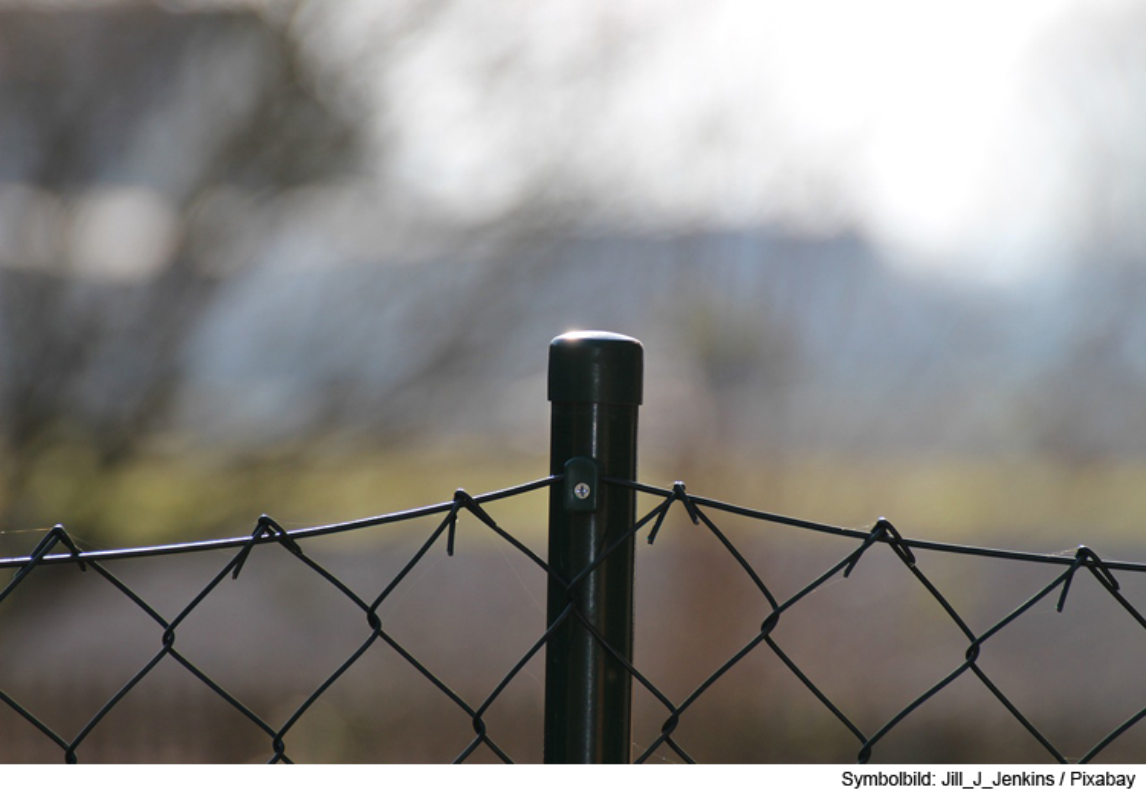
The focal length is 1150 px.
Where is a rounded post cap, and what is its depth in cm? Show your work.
Pixel: (596, 369)
Opposite edges: (549, 366), (644, 370)
Size in the image = √((644 - 549)² + (370 - 366)²) = 95 px
Physical size ≈ 3.9 cm
Depth = focal length · physical size / size in the image = 1150 · 3.9 / 95 = 47.2 cm
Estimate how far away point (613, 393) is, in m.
0.471
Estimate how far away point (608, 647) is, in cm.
47.0
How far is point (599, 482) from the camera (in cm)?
46.9
